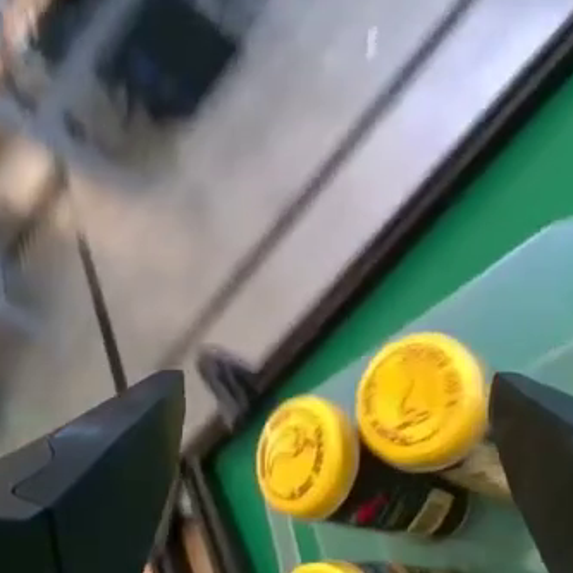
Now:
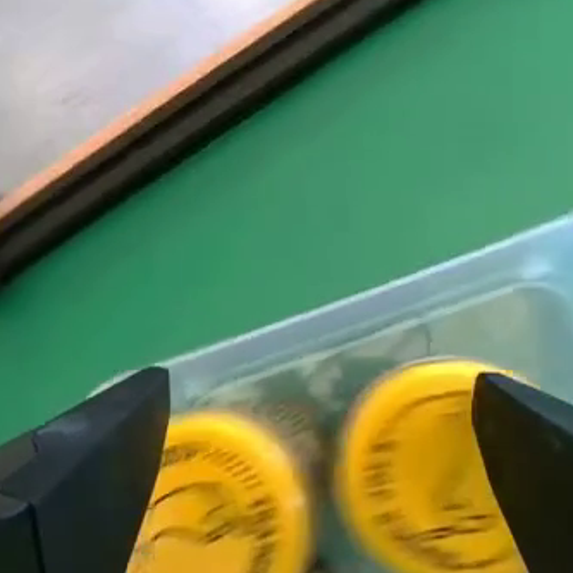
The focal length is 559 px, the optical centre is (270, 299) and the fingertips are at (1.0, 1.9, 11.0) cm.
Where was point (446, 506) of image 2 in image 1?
[407, 411]
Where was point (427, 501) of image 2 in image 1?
[396, 411]
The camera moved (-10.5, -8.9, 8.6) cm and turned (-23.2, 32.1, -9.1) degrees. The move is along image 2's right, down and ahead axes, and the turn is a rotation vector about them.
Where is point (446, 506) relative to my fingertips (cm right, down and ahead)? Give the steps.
Same point in image 1: (407, 411)
Lens distortion: small
Corrected for the turn = (407, 411) rotated by (23.2, -32.1, 9.1) degrees = (80, 170)
Disparity in x = 80 - 446 = -366 px
Pixels from centre = 80 - 270 = -190 px
Depth = (focal length * move right - pixels from centre * move ahead) / disparity = (559 * (-10.5) - (-190) * 8.6) / (-366) = (-5869.5 - (-1634)) / (-366) = -4235.5 / (-366) = 11.6 cm
Right of the camera = (x - centre x) * depth / focal length = (446 - 270) * 11.6 / 559 = 3.7 cm
Down from the camera = (y - centre y) * depth / focal length = (506 - 299) * 11.6 / 559 = 4.3 cm
From the fingertips = (right, down, depth) - fingertips = (3.7, 4.3, 11.6) - (1.0, 1.9, 11.0) = (2.7, 2.4, 0.6) cm
If I closed now, would that point be between the fingertips? no
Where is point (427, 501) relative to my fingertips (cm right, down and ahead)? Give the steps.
Same point in image 1: (396, 411)
Lens distortion: small
Corrected for the turn = (396, 411) rotated by (23.2, -32.1, 9.1) degrees = (69, 169)
Disparity in x = 69 - 427 = -358 px
Pixels from centre = 69 - 270 = -201 px
Depth = (focal length * move right - pixels from centre * move ahead) / disparity = (559 * (-10.5) - (-201) * 8.6) / (-358) = (-5869.5 - (-1728.6)) / (-358) = -4140.9 / (-358) = 11.6 cm
Right of the camera = (x - centre x) * depth / focal length = (427 - 270) * 11.6 / 559 = 3.3 cm
Down from the camera = (y - centre y) * depth / focal length = (501 - 299) * 11.6 / 559 = 4.2 cm
From the fingertips = (right, down, depth) - fingertips = (3.3, 4.2, 11.6) - (1.0, 1.9, 11.0) = (2.3, 2.3, 0.6) cm
If I closed now, would that point be between the fingertips? no
